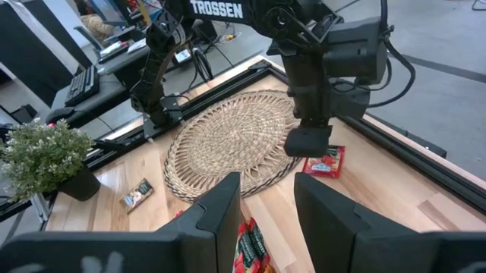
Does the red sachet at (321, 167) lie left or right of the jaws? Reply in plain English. Hmm, right.
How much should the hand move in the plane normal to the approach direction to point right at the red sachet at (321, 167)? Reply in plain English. It's 12.6 cm to the right and 14.5 cm down in the gripper's frame.
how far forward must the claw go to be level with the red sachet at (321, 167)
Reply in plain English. About 29.5 cm, forward only.
